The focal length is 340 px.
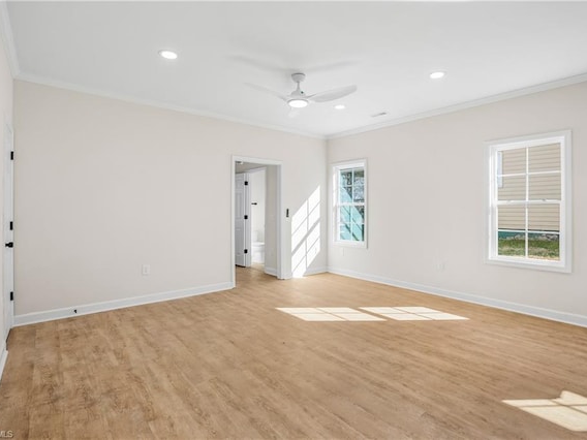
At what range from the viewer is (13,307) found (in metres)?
3.74

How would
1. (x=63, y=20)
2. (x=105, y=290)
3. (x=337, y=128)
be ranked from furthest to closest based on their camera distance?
(x=337, y=128), (x=105, y=290), (x=63, y=20)

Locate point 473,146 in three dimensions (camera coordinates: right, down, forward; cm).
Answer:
(253, -104, 468)

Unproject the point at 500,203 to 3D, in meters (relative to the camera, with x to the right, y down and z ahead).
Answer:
(2.78, -0.21, 4.47)

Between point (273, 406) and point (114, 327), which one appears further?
point (114, 327)

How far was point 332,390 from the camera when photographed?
2394mm

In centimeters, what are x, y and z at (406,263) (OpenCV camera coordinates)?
(187, 73, 554)

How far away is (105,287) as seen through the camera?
14.3 ft

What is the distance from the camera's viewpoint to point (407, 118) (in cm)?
545

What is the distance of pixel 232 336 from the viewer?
3.46 meters

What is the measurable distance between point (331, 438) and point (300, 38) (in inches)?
120

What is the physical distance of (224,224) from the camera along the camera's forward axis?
17.9 feet

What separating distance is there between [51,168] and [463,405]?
4.68 meters

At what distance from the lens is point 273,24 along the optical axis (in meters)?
2.77

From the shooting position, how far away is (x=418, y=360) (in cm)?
287

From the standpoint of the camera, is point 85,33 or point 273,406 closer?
point 273,406

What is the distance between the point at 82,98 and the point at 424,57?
3.99 meters

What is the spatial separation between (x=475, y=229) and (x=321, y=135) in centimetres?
345

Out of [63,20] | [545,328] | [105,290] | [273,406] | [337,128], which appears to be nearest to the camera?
[273,406]

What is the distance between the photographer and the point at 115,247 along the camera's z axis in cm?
444

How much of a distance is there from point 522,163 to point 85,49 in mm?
5420

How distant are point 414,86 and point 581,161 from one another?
2.05 metres
